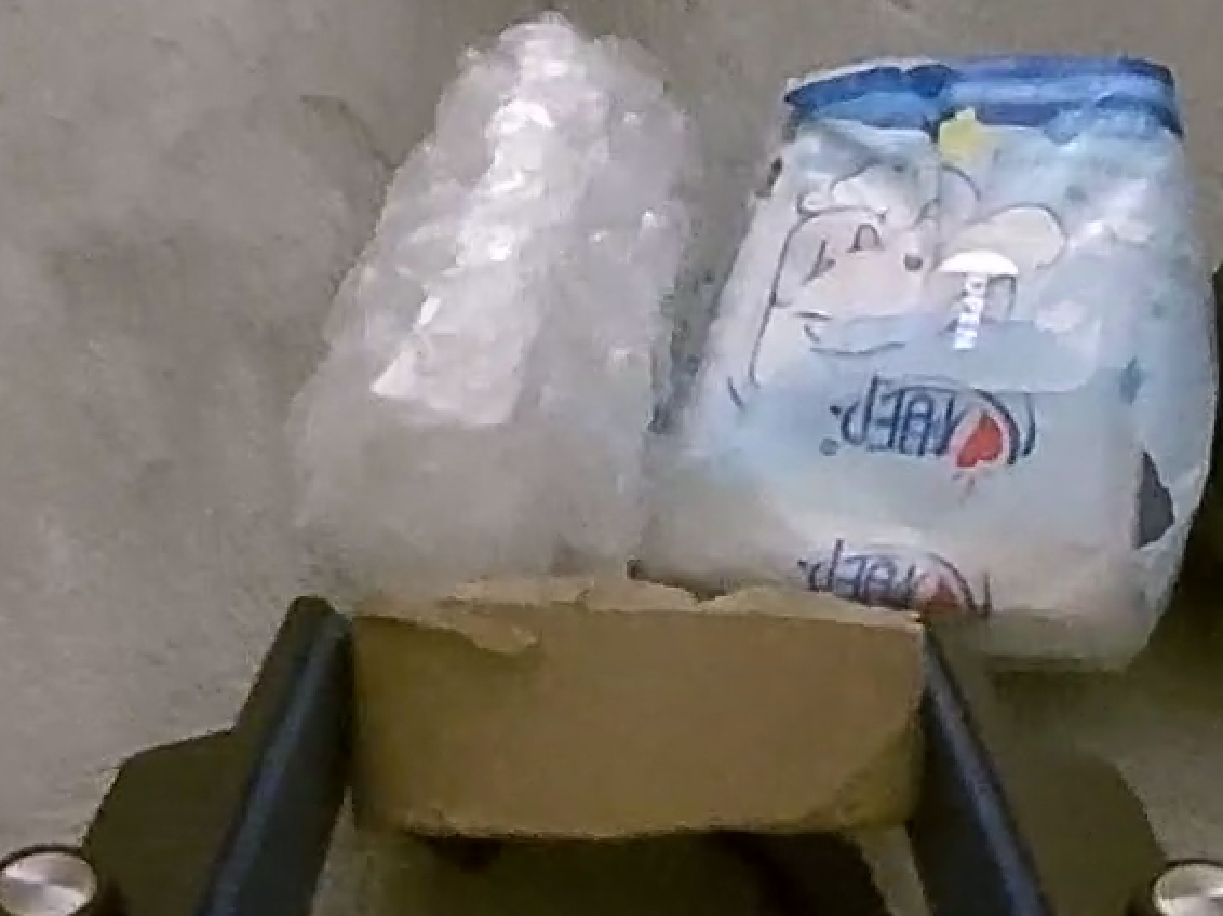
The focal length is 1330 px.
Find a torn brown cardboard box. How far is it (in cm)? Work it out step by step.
Location: (549, 705)
Opposite edges: (355, 708), (915, 708)
Size in the image = 915 - 355 = 560 px
Real size ≈ 4.5 cm
Depth = focal length · real size / size in the image = 1330 · 4.5 / 560 = 10.7 cm
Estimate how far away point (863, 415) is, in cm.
13.3
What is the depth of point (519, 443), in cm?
11.3
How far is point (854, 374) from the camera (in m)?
0.136
